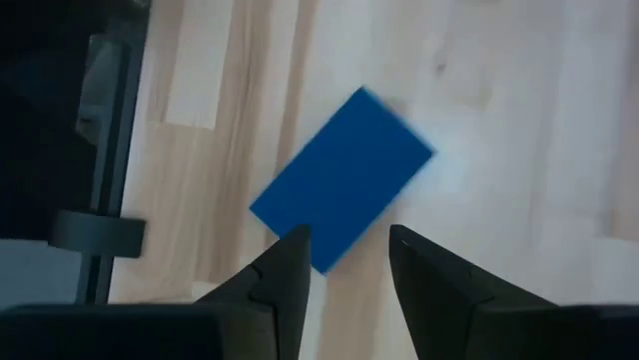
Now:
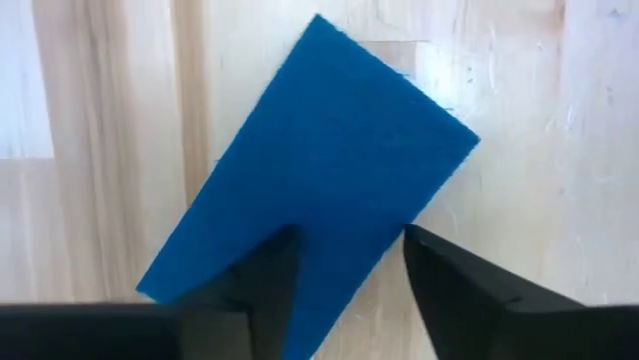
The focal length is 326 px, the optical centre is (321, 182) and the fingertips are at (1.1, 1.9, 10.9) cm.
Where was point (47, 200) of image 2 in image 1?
[204, 150]
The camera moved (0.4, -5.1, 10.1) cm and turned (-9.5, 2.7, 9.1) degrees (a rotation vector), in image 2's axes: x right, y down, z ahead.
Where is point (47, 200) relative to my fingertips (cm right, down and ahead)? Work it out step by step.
In image 1: (204, 150)
Lens distortion: small
Without the rotation = (204, 150) rotated by (9.5, -2.7, -9.1) degrees = (175, 114)
Disparity in x = 175 - 47 = 128 px
Pixels from centre = 175 - 321 = -146 px
Depth = (focal length * move right - pixels from centre * move ahead) / disparity = (326 * 0.4 - (-146) * 10.1) / 128 = (130.4 - (-1474.6)) / 128 = 1605 / 128 = 12.5 cm
Right of the camera = (x - centre x) * depth / focal length = (47 - 321) * 12.5 / 326 = -10.5 cm
Down from the camera = (y - centre y) * depth / focal length = (200 - 182) * 12.5 / 326 = 0.7 cm
Offset = (right, down, depth) - fingertips = (-10.5, 0.7, 12.5) - (1.1, 1.9, 10.9) = (-11.6, -1.2, 1.6) cm
If I closed now, would that point be between the fingertips? no
